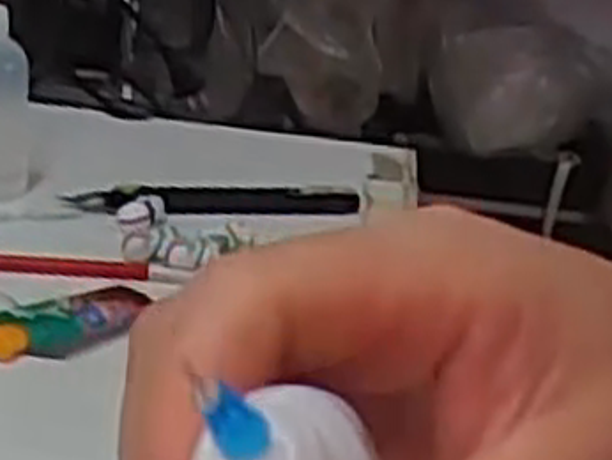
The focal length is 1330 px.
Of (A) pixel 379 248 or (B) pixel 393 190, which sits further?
(B) pixel 393 190

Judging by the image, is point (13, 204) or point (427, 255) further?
point (13, 204)

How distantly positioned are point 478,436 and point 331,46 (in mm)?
1942

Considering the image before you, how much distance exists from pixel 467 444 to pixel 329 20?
1.874 m

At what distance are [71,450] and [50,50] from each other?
1.781ft

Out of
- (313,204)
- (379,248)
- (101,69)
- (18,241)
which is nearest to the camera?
(379,248)

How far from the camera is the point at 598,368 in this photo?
22.2cm

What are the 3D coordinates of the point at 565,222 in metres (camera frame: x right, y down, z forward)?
(0.462, -0.013, 2.413)

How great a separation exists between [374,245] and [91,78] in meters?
0.706

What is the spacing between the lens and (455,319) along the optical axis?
0.691ft

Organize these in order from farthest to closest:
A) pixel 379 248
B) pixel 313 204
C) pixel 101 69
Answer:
pixel 101 69 > pixel 313 204 > pixel 379 248

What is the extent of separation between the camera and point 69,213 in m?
0.583

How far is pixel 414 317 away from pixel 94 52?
2.322 feet

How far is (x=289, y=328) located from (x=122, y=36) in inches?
27.52

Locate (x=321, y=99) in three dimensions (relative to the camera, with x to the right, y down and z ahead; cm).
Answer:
(2.5, -22.1, 228.3)

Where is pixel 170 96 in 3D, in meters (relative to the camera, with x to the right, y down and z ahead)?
(-0.090, -0.089, 0.889)

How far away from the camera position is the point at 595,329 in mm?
223

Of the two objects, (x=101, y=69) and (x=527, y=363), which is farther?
(x=101, y=69)

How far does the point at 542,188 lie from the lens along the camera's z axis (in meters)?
2.390

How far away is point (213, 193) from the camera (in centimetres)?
60.6

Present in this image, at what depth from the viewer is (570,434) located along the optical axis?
216mm

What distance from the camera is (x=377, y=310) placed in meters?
0.205

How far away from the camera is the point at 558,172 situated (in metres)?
2.352
